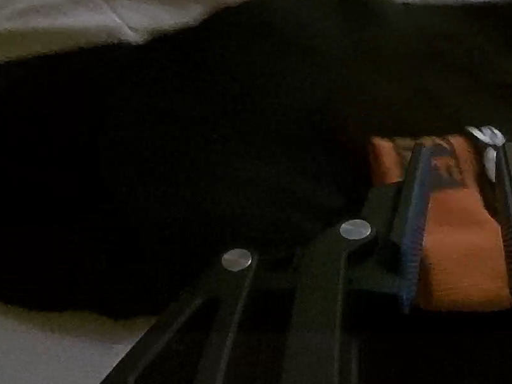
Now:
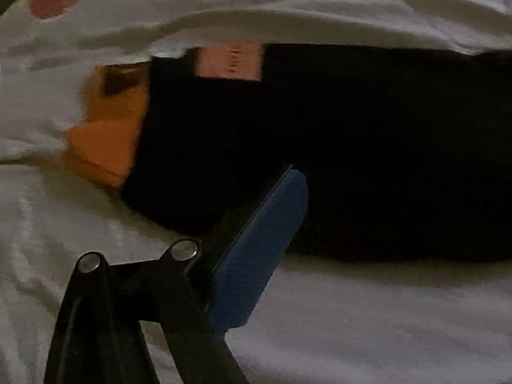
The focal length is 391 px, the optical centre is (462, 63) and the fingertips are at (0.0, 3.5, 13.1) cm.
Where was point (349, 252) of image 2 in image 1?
[19, 296]
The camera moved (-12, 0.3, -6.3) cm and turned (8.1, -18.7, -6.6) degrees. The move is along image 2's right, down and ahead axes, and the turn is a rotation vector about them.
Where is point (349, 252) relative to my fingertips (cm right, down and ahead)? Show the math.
In image 1: (19, 296)
Lens distortion: too large to triangulate
Depth ≈ 16.4 cm
Right of the camera ≈ -5.4 cm
Down from the camera ≈ 8.9 cm
Offset = (right, down, depth) − fingertips = (-5.4, 8.9, 16.4) − (0.0, 3.5, 13.1) = (-5.4, 5.4, 3.3) cm
If I closed now, would that point be between the fingertips? no
